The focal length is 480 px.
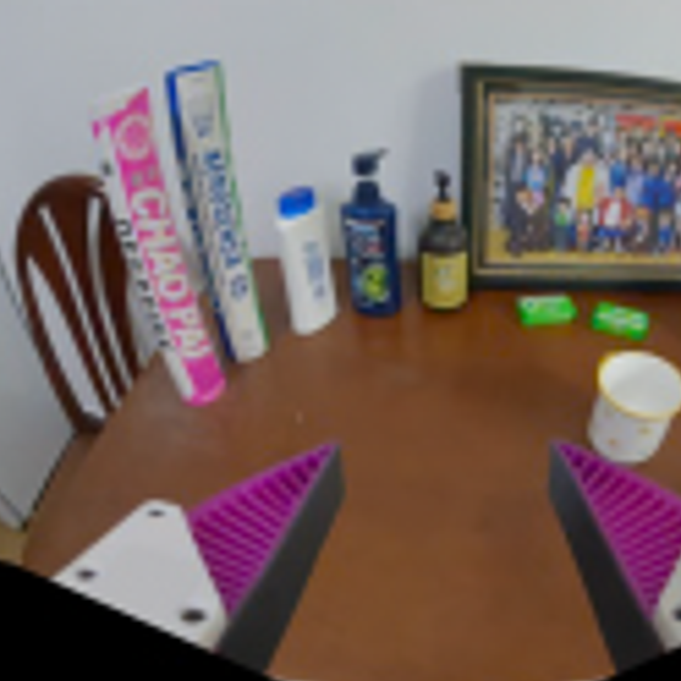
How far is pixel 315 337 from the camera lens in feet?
2.252

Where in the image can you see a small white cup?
(639, 403)

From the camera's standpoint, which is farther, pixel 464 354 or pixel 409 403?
pixel 464 354

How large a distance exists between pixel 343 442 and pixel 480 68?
511 millimetres

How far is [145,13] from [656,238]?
94.5cm

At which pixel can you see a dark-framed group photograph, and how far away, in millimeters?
(628,178), 589 millimeters

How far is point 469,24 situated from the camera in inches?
22.23

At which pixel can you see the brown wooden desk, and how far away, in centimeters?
[431, 453], 50.5 centimeters

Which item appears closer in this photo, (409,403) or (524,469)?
(524,469)

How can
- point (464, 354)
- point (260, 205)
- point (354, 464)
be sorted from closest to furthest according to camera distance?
1. point (354, 464)
2. point (464, 354)
3. point (260, 205)

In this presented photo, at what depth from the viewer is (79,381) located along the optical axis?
111.1cm

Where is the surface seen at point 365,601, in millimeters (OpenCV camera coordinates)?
(9, 235, 383)

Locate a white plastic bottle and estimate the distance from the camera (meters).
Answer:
(304, 255), 0.620 meters

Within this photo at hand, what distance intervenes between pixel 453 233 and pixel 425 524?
379mm

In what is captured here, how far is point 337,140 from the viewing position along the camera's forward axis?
71.6 centimetres

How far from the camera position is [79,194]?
2.447 feet

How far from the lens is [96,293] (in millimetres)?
859

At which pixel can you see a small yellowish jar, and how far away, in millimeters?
[442,260], 632 millimeters

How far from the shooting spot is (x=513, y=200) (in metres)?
0.652

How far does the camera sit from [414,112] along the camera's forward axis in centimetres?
66.4

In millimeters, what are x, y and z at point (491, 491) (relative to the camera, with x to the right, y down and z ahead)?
(145, 158, 455)

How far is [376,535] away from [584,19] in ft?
2.387
